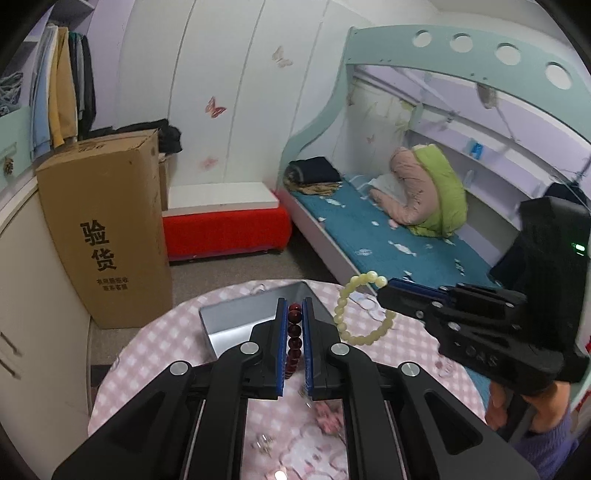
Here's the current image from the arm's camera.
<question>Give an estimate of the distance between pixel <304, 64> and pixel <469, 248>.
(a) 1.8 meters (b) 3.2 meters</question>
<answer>(a)</answer>
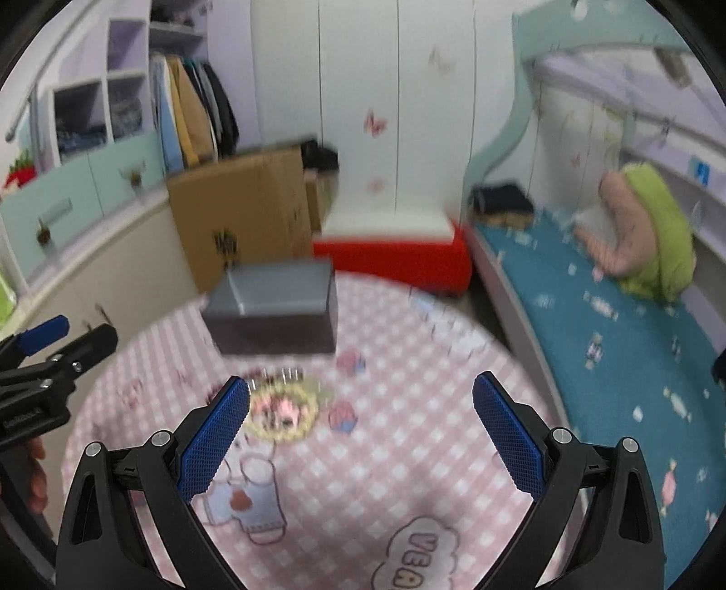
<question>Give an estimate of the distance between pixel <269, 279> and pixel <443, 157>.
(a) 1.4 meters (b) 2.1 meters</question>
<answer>(a)</answer>
